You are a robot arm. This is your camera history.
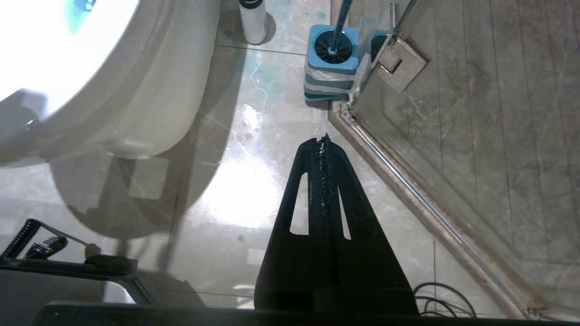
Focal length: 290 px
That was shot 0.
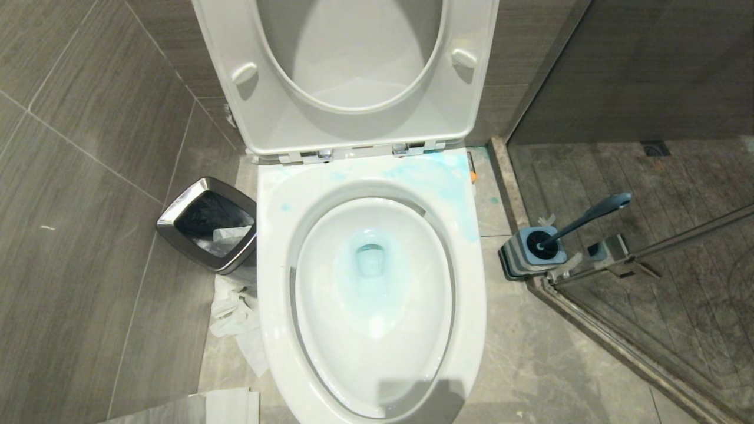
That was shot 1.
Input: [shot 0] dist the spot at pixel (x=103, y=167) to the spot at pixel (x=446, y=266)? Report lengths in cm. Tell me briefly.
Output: 82.5 centimetres
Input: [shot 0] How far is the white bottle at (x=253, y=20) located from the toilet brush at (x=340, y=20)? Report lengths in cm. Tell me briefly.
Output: roughly 26.0 centimetres
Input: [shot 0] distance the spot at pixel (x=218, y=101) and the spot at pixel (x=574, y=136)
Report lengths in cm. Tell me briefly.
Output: Close to 65.7 centimetres.
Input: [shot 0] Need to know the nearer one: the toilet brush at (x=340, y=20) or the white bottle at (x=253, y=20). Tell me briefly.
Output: Going with the toilet brush.
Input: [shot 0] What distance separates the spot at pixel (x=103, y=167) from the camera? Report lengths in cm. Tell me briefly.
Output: It's 66.7 centimetres away.
